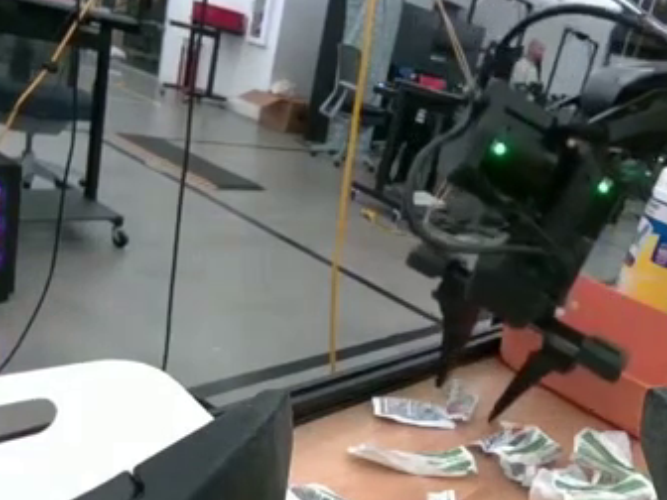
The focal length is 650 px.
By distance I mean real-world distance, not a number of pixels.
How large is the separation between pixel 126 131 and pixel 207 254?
87.94 inches

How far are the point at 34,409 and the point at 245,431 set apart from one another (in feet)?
0.722

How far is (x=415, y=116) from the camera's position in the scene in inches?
176.28

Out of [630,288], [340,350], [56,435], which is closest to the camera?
[56,435]

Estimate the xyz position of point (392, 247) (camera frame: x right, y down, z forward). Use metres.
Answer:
(0.347, -0.014, 3.726)

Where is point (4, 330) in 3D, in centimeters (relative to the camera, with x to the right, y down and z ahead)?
(-95.7, 24.0, 198.1)

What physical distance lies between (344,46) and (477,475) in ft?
16.303

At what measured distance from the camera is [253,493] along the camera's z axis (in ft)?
0.283

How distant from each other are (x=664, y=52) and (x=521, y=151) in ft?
0.430

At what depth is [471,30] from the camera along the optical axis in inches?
185.57

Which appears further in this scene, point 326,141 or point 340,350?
point 326,141

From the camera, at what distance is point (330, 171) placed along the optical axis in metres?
5.146

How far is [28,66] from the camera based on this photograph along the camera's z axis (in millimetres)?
2529

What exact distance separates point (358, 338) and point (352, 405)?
199.9 cm

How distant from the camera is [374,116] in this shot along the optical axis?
4853 millimetres

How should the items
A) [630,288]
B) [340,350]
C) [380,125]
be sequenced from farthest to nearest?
1. [380,125]
2. [340,350]
3. [630,288]

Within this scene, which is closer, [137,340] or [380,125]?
[137,340]

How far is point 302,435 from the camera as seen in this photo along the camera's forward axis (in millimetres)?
405

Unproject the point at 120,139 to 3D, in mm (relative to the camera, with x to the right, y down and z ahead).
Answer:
(-1414, -730, 4557)

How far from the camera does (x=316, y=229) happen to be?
367.5cm

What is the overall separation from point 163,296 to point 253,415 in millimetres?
2392

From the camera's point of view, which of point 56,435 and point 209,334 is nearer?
point 56,435

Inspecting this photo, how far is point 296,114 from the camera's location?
5.630 metres
